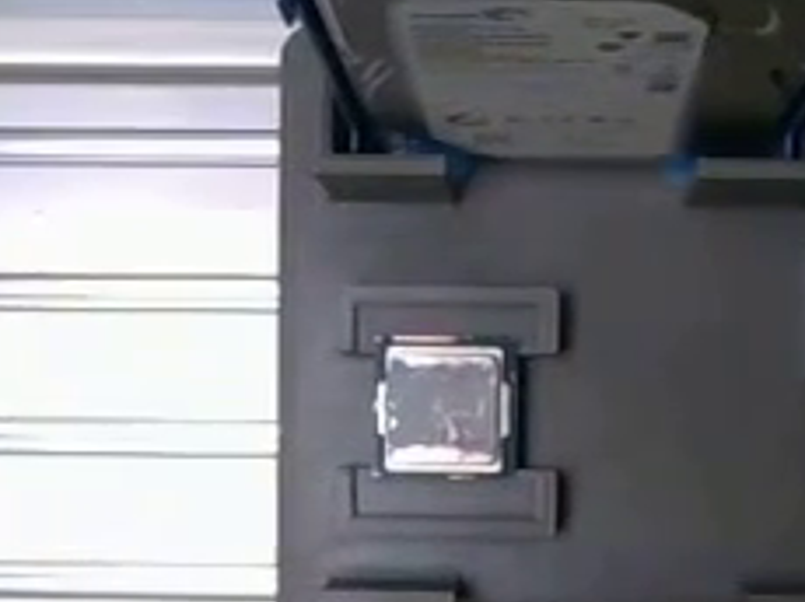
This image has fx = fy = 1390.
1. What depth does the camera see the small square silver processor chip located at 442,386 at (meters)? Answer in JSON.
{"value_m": 0.358}
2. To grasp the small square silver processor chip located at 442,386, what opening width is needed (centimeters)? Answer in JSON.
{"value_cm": 3.5}
